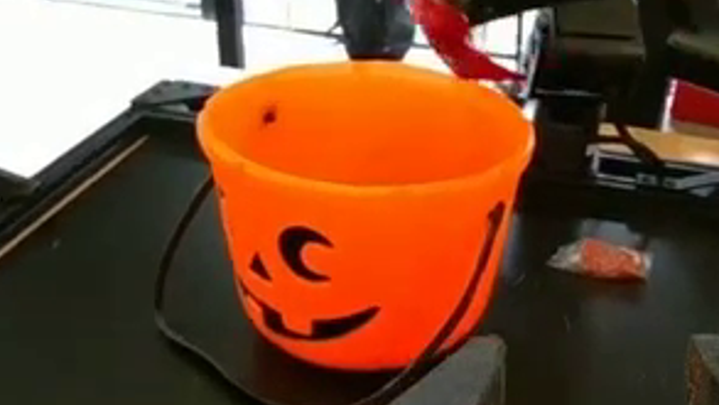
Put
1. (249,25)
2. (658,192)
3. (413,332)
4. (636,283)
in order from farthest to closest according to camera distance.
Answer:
(249,25) → (658,192) → (636,283) → (413,332)

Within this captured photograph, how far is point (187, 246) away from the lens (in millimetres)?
571

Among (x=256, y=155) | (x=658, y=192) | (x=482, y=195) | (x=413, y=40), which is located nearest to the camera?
(x=482, y=195)

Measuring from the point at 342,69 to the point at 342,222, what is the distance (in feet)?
0.538

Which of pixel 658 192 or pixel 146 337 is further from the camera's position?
pixel 658 192

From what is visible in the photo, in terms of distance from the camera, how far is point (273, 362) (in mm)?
465

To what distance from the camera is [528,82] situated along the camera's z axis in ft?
2.014

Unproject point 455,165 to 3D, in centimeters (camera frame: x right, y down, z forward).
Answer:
(6.1, -2.3, 49.7)

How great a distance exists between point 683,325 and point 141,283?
35.3 centimetres

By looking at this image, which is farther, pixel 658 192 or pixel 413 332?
pixel 658 192

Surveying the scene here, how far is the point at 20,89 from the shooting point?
2.973m

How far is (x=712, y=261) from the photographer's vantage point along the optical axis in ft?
1.846

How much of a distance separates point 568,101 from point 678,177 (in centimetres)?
12.4

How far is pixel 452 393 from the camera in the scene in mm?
84

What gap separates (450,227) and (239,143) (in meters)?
0.144

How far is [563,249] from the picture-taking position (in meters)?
0.569

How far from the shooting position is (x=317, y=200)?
1.221ft

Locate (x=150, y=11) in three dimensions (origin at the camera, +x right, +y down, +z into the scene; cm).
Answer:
(-90.0, -84.4, 376.5)

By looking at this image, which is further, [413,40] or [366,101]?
[413,40]

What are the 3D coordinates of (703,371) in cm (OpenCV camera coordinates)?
(4.1, 2.0, 8.8)

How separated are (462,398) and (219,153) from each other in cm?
32.5

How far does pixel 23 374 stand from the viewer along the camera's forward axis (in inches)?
18.15

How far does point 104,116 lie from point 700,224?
2.479m
